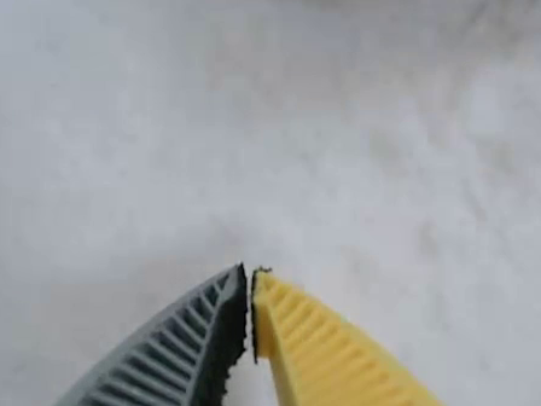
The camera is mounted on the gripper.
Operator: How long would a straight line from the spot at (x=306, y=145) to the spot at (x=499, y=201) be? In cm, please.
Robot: Roughly 5.4 centimetres
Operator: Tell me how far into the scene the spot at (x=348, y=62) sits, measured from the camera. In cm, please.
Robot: Roughly 15.3 centimetres
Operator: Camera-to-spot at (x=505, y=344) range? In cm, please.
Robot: Roughly 13.9 centimetres
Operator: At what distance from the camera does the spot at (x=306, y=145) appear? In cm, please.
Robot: Roughly 15.1 centimetres
